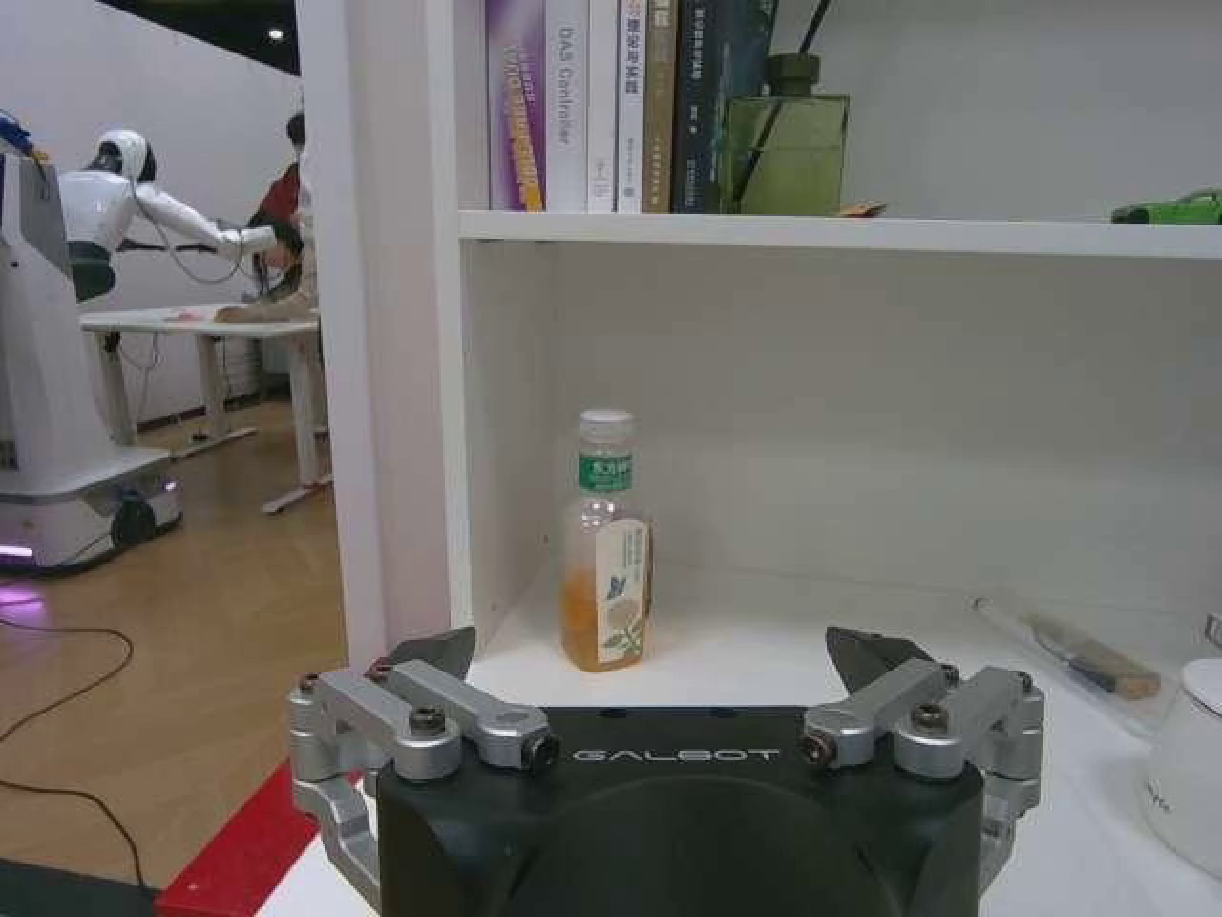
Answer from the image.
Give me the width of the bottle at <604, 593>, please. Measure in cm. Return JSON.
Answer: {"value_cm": 6.8}
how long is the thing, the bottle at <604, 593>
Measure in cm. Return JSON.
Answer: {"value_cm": 20.5}
